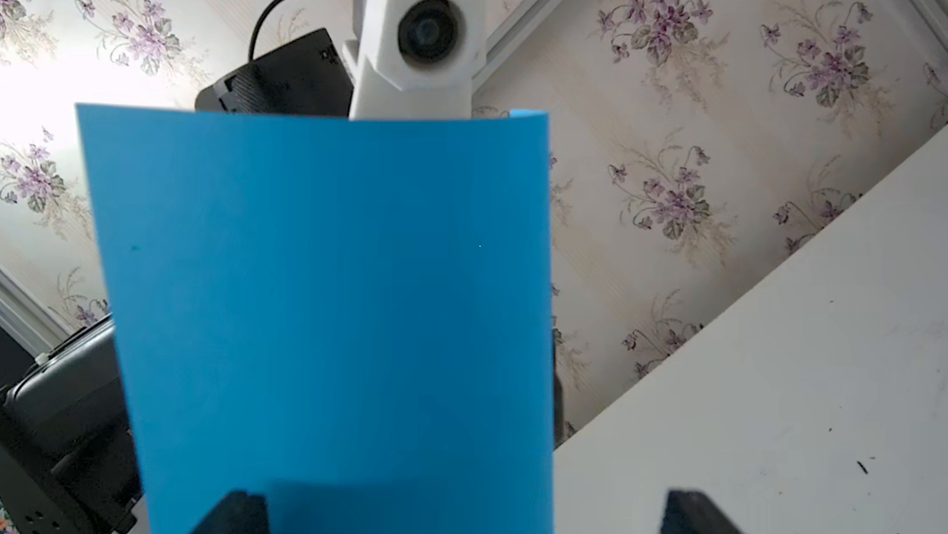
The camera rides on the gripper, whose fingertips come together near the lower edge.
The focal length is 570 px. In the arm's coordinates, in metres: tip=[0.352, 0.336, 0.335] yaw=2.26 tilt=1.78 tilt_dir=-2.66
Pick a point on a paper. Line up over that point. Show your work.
Paper: pixel (262, 408)
Where the gripper would land: (456, 521)
Error right in the picture ≈ -0.009 m
Error up in the picture ≈ -0.002 m
Picture right, in the arm's axes = (cos(yaw), sin(yaw)) = (cos(2.26), sin(2.26)) = (-0.636, 0.772)
Picture up, in the arm's axes = (-sin(yaw), cos(yaw)) = (-0.772, -0.636)
Move = error right × picture right + error up × picture up = -0.009 × (-0.636, 0.772) + (-0.002) × (-0.772, -0.636) = (0.007, -0.006) m
New position = tip + move = (0.352, 0.336) + (0.007, -0.006) = (0.359, 0.330) m
Length of the move = √(0.007² + (-0.006)²) = 0.009 m
Lined up before moving (within 0.02 m)? 0.009 < 0.02, so yes
